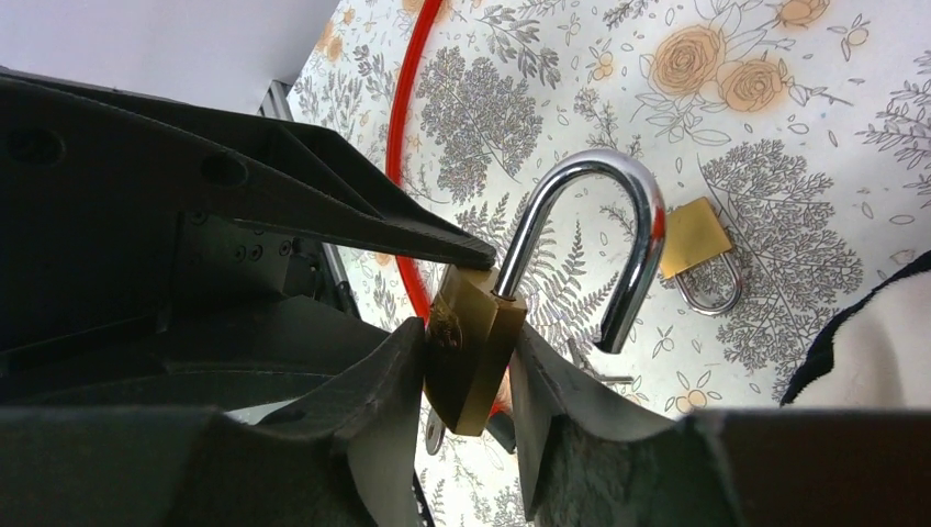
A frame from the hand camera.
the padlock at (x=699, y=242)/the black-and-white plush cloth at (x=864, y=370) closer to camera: black-and-white plush cloth
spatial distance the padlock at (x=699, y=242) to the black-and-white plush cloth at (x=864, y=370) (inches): 3.9
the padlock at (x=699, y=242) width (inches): 1.4
